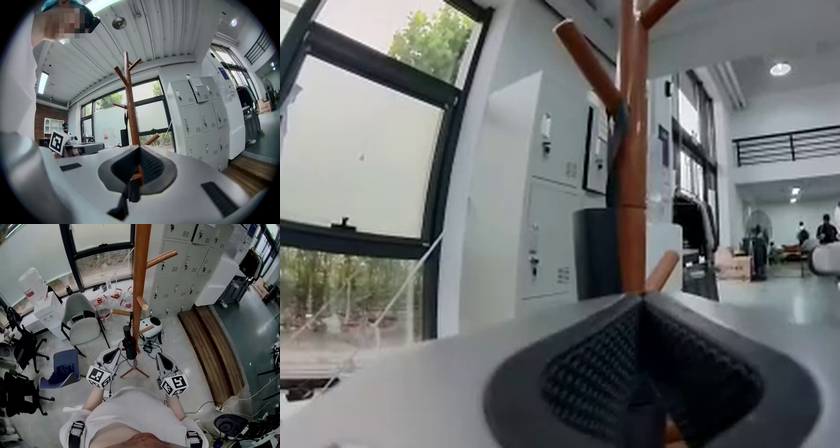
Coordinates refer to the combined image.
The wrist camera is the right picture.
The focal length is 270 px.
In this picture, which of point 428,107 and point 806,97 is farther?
point 806,97

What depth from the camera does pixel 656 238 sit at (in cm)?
176.2

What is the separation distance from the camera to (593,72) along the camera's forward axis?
0.188 metres

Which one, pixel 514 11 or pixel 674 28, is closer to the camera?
pixel 514 11

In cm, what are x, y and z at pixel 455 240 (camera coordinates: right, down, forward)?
(-51.0, 8.8, 139.9)

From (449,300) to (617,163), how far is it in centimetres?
140.9

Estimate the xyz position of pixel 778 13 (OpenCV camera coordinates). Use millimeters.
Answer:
(1627, -1618, 1273)

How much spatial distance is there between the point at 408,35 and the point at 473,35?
16.99 inches

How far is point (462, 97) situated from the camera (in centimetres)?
152.7

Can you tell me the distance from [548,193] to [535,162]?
0.134 metres

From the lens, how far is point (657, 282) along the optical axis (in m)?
0.237

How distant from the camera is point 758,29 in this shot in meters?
1.452

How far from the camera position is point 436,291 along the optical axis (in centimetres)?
150.8

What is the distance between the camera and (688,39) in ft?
6.368

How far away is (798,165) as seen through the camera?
450.7 cm

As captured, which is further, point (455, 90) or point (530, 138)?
point (455, 90)

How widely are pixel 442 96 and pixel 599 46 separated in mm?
1320
